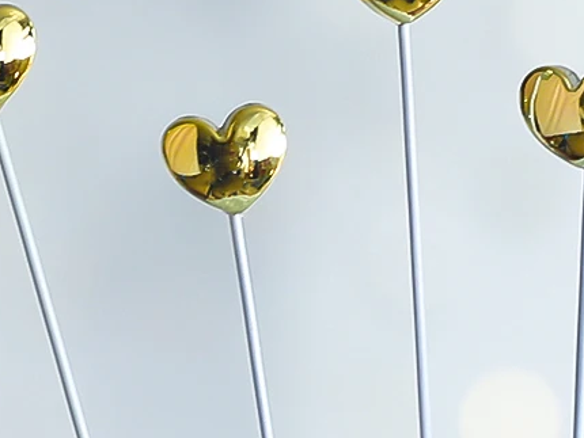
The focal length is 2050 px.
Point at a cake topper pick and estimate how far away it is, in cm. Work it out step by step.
Location: (227, 156)
Edges: (167, 166), (285, 147)
Span in pixels = √((285 - 167)² + (166 - 147)²) = 120 px
Actual span ≈ 1.9 cm
Distance = focal length × actual span / span in pixels = 2050 × 1.9 / 120 = 32.5 cm
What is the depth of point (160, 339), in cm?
39.5
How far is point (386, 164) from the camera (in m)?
0.392
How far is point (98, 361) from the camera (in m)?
0.396
